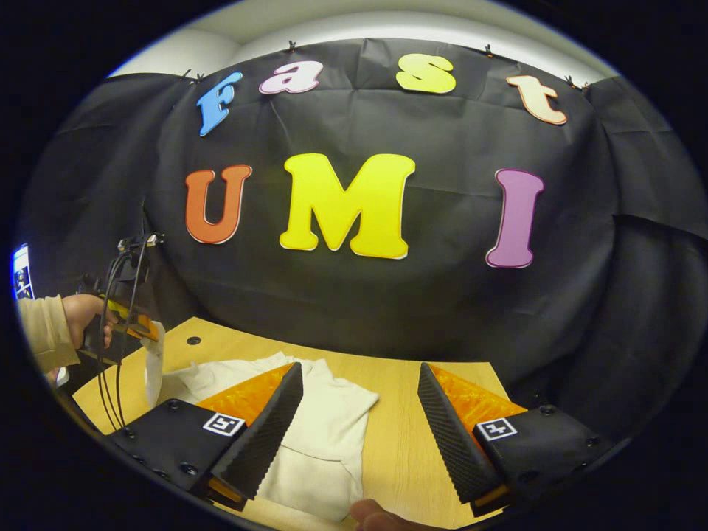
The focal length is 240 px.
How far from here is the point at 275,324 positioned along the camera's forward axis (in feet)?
2.474

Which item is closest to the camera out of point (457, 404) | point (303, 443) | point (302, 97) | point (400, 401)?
point (457, 404)

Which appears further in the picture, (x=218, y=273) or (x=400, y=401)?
(x=218, y=273)

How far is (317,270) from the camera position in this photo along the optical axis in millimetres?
686

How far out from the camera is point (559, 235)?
0.516m

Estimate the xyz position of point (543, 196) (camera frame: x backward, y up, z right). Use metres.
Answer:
(-0.507, 0.241, 0.560)

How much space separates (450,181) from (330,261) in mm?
426

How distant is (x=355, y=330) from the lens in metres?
0.714

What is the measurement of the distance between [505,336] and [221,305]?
101.0 cm

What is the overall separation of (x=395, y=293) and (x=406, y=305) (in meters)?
0.055

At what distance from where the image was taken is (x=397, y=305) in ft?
2.192

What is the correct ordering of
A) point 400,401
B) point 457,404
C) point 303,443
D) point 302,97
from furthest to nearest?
point 302,97
point 400,401
point 303,443
point 457,404

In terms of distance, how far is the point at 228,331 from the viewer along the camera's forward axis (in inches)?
30.01

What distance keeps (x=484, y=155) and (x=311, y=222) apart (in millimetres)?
554

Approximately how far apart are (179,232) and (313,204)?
1.905ft

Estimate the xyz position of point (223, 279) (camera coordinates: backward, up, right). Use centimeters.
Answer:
(-74.5, -5.4, -46.6)

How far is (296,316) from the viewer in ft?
2.411

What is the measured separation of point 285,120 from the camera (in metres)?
0.620

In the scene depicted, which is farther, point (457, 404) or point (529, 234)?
point (529, 234)

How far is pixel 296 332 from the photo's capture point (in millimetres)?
750

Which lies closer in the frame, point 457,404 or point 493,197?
point 457,404

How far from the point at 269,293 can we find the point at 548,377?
3.726 feet

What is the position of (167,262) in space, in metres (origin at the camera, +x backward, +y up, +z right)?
(-0.771, 0.020, -0.798)
